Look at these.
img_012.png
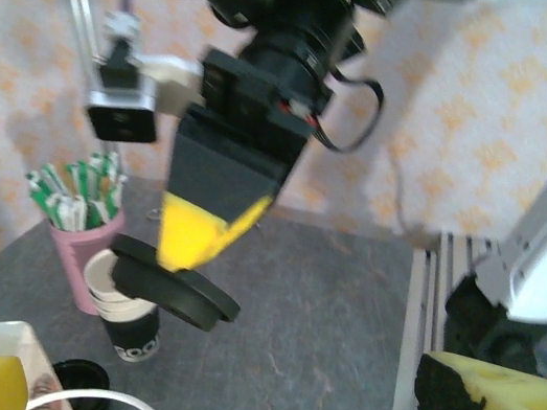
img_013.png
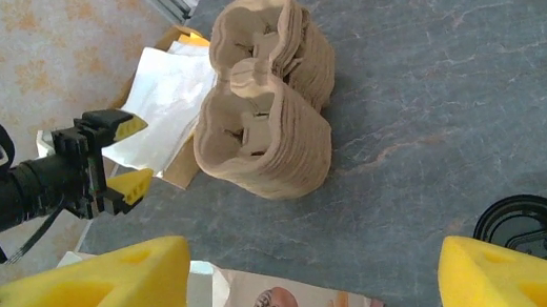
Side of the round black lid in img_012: left.
